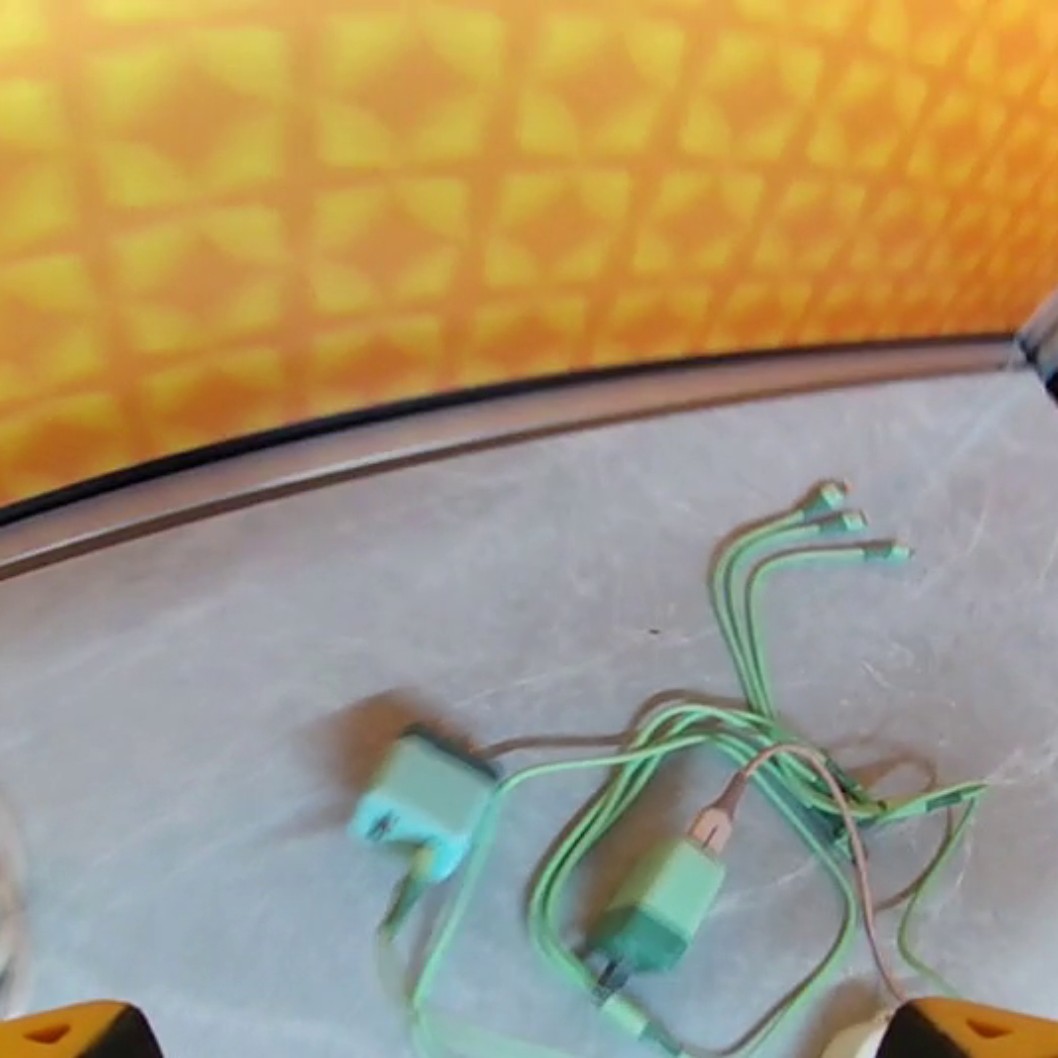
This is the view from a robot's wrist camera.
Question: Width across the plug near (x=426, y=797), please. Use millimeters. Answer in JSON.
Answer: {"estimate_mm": 39}

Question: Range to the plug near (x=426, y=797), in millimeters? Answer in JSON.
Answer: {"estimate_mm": 292}

